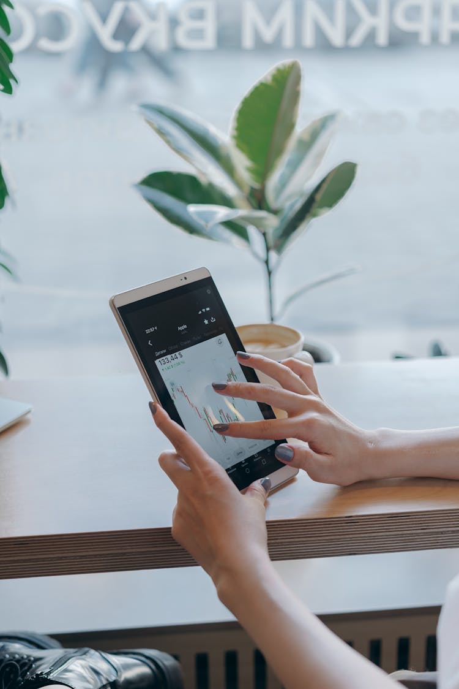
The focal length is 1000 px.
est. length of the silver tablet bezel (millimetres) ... 232
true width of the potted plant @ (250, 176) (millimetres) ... 287
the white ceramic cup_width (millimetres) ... 88
